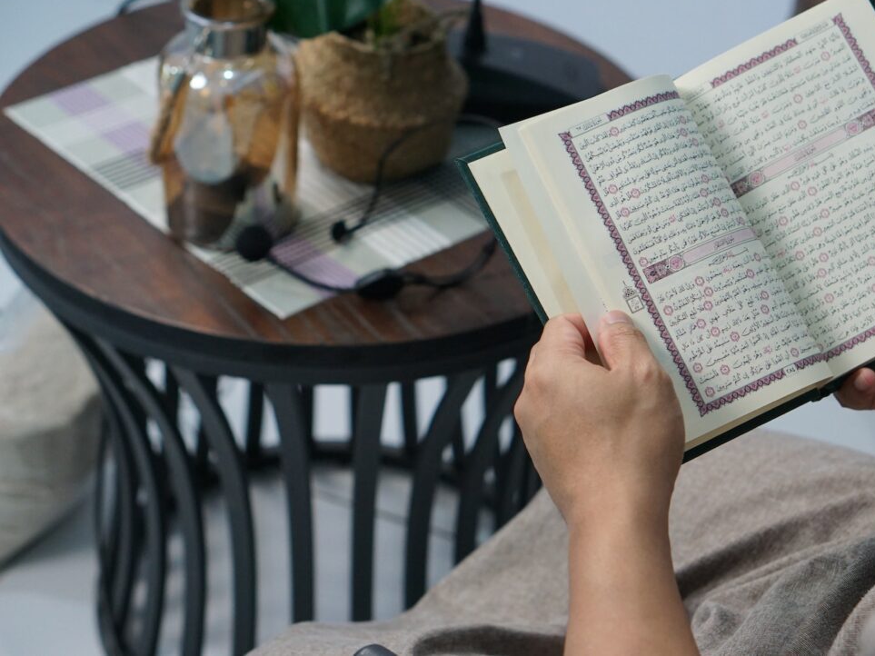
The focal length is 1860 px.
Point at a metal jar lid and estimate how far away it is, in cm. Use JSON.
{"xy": [228, 17], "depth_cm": 134.6}
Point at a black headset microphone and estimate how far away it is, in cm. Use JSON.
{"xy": [340, 233], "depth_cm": 136.9}
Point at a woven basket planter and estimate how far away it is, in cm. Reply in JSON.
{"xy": [379, 103], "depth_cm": 138.3}
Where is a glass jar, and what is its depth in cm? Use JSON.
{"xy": [227, 119], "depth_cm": 132.1}
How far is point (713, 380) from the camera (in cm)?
106.9
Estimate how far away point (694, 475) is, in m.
1.273
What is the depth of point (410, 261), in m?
1.363
